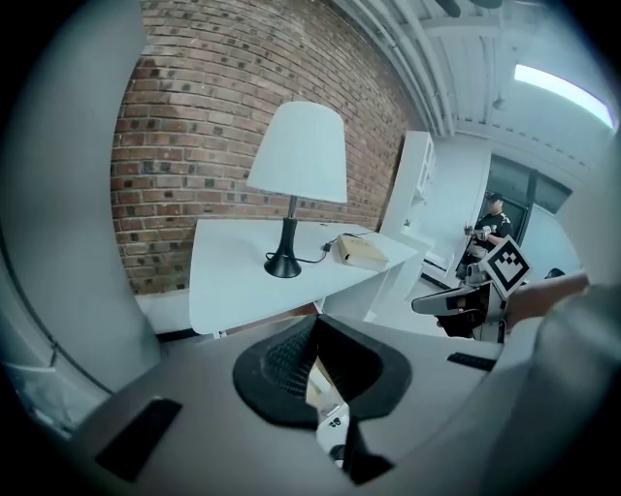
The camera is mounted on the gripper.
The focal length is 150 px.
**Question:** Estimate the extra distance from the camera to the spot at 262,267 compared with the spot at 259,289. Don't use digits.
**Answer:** Three inches.

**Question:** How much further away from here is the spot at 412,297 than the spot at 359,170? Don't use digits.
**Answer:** Twenty-two inches.

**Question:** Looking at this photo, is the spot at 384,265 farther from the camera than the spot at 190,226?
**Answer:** Nope.

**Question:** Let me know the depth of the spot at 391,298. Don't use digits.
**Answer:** Sixty-two inches.

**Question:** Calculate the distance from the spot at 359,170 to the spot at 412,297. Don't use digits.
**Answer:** Sixty-seven inches.

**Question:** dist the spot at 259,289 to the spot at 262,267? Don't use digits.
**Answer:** Three inches.

